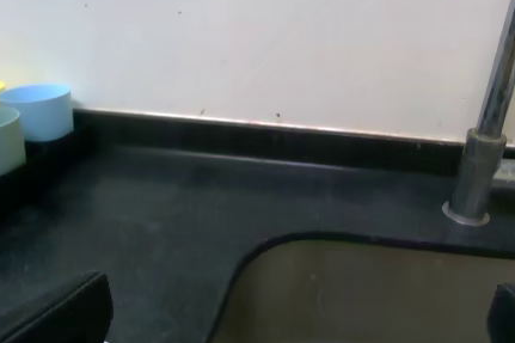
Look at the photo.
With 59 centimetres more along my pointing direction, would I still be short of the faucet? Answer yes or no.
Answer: no
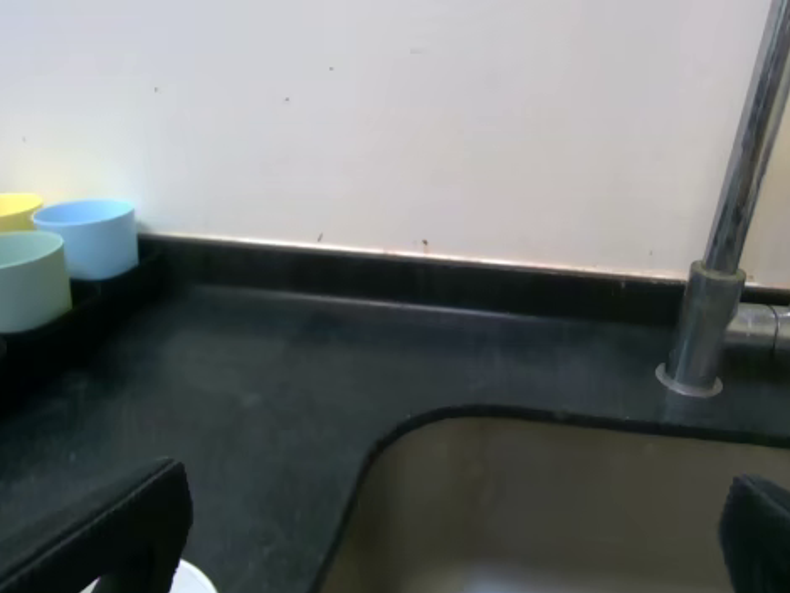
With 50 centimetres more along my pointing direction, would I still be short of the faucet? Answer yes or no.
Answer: no
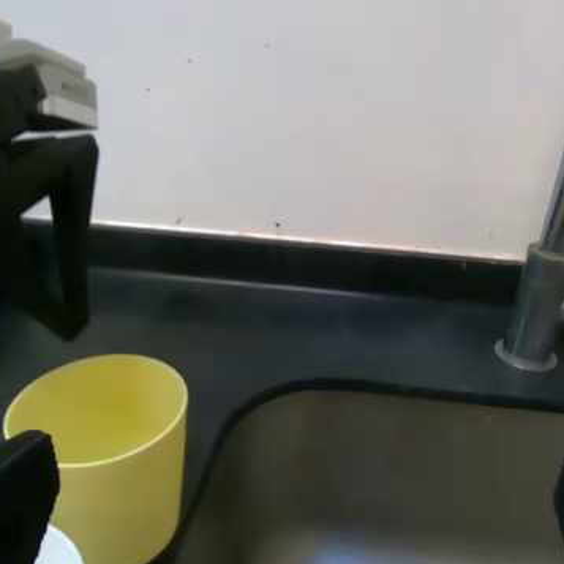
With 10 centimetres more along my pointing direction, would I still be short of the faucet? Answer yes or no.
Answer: yes
